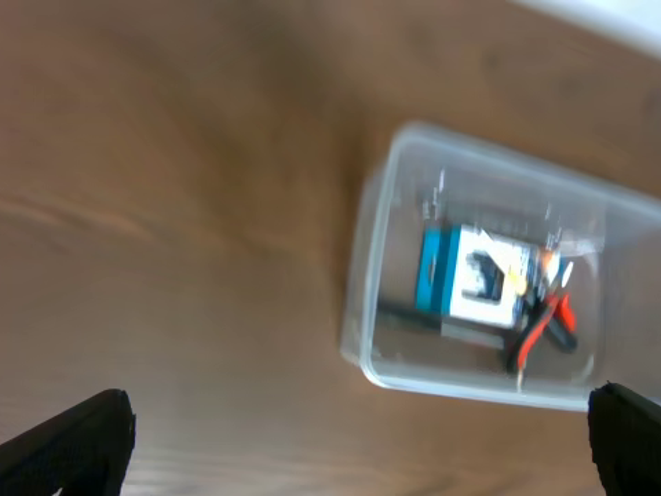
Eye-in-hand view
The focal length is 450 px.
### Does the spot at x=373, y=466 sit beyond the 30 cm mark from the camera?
Yes.

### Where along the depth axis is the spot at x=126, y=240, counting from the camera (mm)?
Approximately 362 mm.

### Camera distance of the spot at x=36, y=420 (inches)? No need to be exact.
Approximately 13 in.

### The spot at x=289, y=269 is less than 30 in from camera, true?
Yes.

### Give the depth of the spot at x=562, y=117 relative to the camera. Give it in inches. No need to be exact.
Approximately 20 in.

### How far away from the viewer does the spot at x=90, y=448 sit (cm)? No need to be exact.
Approximately 8 cm.

